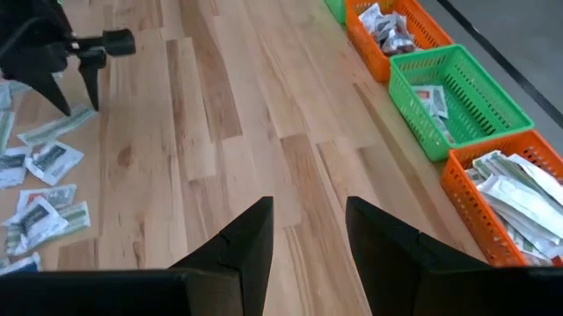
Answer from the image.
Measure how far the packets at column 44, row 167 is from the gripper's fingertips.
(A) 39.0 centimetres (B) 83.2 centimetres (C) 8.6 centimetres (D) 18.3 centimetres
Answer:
A
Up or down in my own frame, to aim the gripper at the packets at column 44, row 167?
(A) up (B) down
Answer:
B
